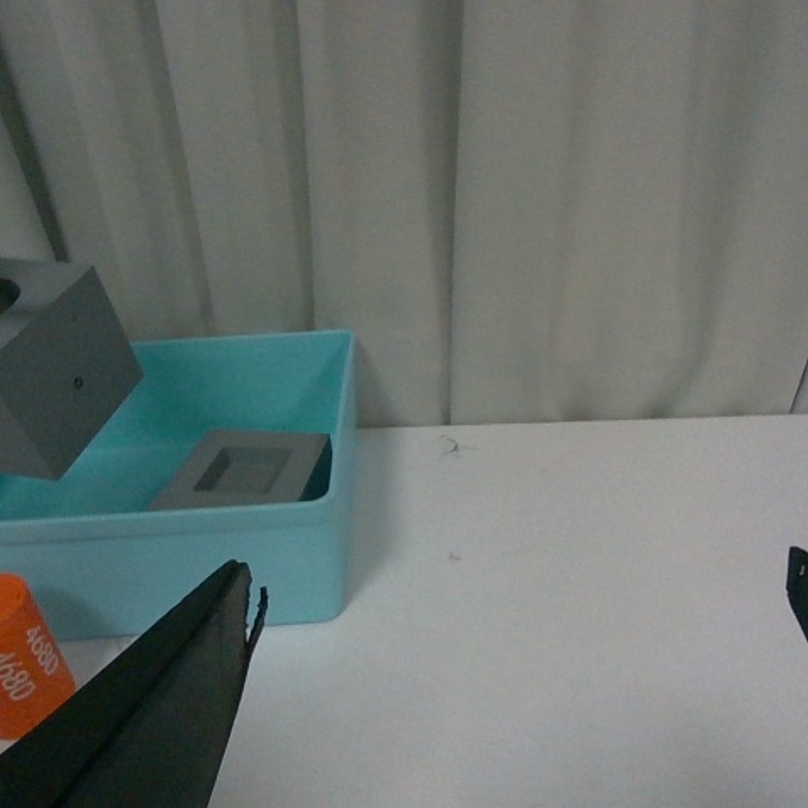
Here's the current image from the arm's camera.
- Suppose a fan blew on the matte gray square-recessed cube at (234, 466) from the side that faces the centre of the picture. Which way would it get pushed, right or left?
- left
- Want the matte gray square-recessed cube at (234, 466) closer to the image centre? Push it from which side, right or left?
- left
